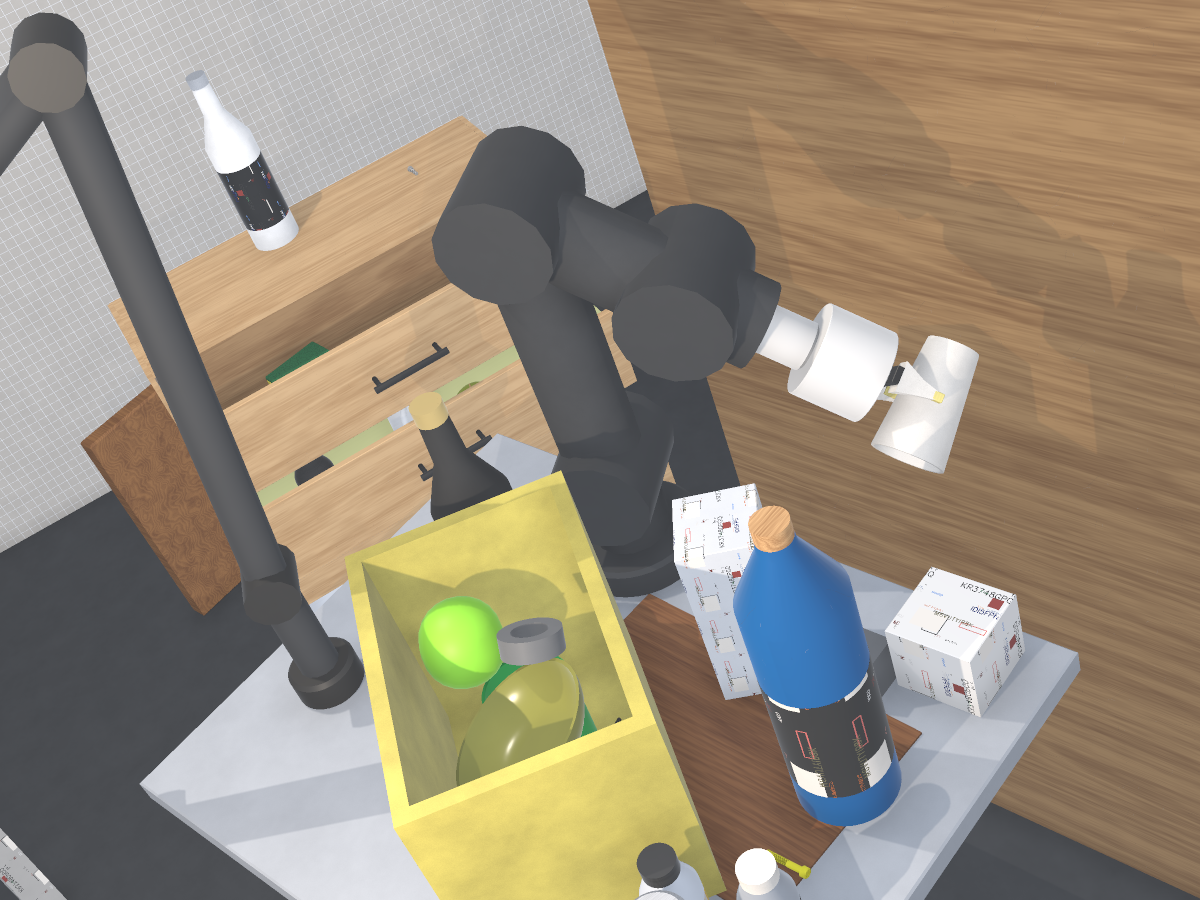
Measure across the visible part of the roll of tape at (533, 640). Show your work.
Real span ~ 5.3 cm
Endpoints: (498, 647), (563, 635)
Apparent span = sqrt((563 - 498)**2 + (647 - 635)**2) = 66 px
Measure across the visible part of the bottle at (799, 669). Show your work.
Real span ~ 8.5 cm
Endpoints: (758, 683), (867, 647)
Apparent span = sqrt((867 - 758)**2 + (683 - 647)**2) = 115 px
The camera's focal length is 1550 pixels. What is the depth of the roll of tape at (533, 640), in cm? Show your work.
Depth = focal length * real span / apparent span = 1550 * 5.3 / 66 = 124.5 cm
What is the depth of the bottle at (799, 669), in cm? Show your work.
Depth = focal length * real span / apparent span = 1550 * 8.5 / 115 = 114.6 cm
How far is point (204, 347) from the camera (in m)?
2.35
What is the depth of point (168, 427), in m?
2.95
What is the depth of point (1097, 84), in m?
1.34
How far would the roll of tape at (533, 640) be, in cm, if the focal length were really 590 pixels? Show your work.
Depth = focal length * real span / apparent span = 590 * 5.3 / 66 = 47.4 cm
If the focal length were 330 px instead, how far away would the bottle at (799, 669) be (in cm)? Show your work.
Depth = focal length * real span / apparent span = 330 * 8.5 / 115 = 24.4 cm
